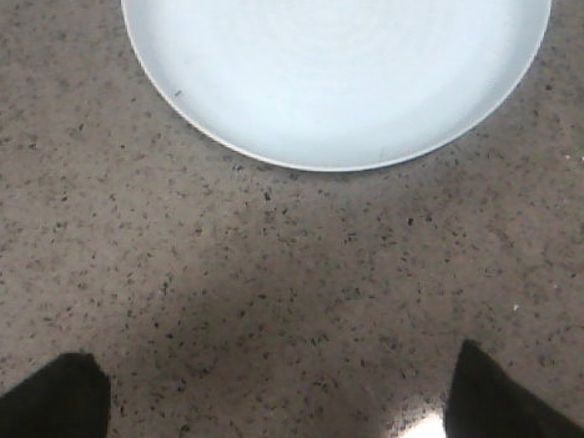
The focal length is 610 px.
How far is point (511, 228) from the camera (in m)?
0.256
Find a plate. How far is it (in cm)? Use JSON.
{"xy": [303, 79], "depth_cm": 27.4}
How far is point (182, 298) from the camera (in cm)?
25.6
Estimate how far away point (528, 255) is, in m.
0.253
